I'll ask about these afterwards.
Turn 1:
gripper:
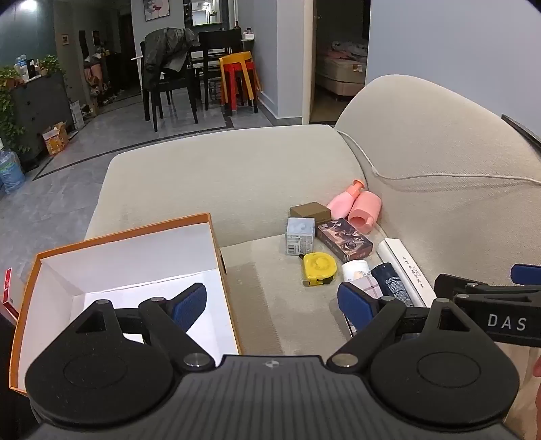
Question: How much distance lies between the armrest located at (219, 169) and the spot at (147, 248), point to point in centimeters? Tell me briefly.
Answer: Best guess: 22.4 cm.

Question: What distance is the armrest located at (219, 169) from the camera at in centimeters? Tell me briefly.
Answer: About 48.4 cm.

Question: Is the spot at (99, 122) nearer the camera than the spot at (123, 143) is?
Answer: no

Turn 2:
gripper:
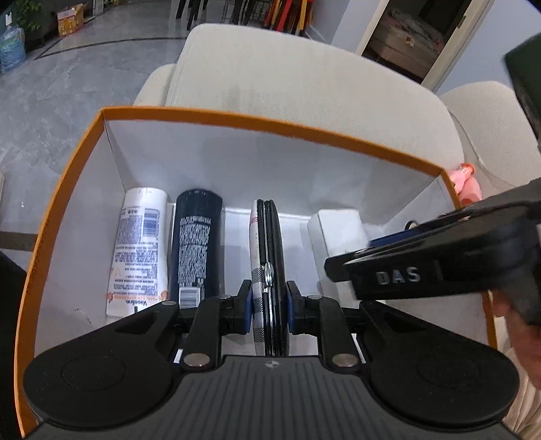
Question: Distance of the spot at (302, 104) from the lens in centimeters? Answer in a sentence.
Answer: Its depth is about 31.7 cm.

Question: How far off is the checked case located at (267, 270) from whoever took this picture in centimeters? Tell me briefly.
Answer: Looks like 13.4 cm.

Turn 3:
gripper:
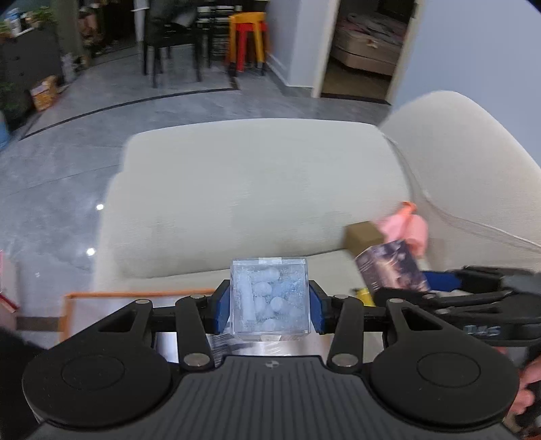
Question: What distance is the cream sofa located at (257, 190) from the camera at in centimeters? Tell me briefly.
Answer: Close to 38.9 cm.

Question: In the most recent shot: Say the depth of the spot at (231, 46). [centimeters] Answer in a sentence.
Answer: Its depth is about 166.2 cm.

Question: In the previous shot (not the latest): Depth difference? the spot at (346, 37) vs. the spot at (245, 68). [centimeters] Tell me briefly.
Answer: Around 107.2 cm, I think.

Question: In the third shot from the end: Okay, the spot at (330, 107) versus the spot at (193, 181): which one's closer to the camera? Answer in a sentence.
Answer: That would be the spot at (193, 181).

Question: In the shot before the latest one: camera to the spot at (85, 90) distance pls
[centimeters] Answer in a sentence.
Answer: I'd say 81.5 cm.

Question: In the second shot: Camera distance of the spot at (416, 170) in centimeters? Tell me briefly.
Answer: About 20.1 cm.

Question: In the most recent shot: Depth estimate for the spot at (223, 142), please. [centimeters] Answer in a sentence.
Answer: The spot at (223, 142) sits about 38.7 cm away.

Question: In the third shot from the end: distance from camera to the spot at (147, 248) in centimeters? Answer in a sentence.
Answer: It's 33.4 cm away.

